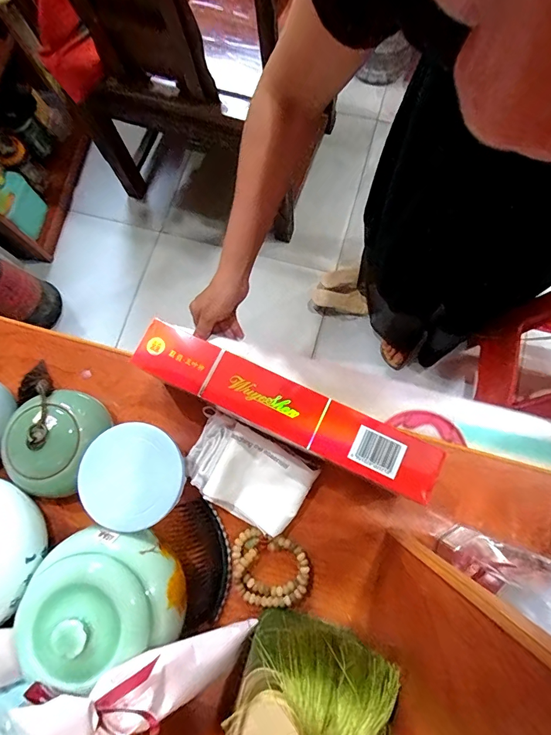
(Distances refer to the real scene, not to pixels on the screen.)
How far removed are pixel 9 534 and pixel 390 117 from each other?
1339 millimetres

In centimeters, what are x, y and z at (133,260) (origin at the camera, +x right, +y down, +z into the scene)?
(-45.3, -34.2, 126.6)

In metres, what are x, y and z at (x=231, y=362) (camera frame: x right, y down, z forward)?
(-0.039, -0.004, 0.353)

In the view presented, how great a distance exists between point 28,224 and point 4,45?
0.47 meters

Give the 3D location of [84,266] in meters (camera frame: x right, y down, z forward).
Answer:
(-0.597, -0.314, 1.237)

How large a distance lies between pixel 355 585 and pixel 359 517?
2.46 inches

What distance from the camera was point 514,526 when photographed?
1.288ft

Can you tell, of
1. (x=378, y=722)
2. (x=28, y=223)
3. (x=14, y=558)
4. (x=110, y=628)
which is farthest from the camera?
(x=28, y=223)

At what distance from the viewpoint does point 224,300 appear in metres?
0.51

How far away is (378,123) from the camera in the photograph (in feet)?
3.89

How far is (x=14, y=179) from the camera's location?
1077 mm

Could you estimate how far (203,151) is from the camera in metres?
1.27

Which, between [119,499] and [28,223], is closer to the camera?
[119,499]

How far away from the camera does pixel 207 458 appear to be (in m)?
0.39

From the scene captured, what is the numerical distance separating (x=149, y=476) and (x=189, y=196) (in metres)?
1.12

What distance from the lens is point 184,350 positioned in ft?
1.17

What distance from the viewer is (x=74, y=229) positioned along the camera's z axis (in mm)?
1240

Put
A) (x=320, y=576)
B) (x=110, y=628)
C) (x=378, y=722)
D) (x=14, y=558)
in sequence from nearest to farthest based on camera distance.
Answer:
(x=378, y=722), (x=110, y=628), (x=14, y=558), (x=320, y=576)

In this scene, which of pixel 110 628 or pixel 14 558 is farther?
pixel 14 558

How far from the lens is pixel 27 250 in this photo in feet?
3.78

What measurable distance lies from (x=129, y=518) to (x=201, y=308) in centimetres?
27.7

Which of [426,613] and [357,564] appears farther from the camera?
[357,564]

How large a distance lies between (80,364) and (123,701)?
0.32 meters
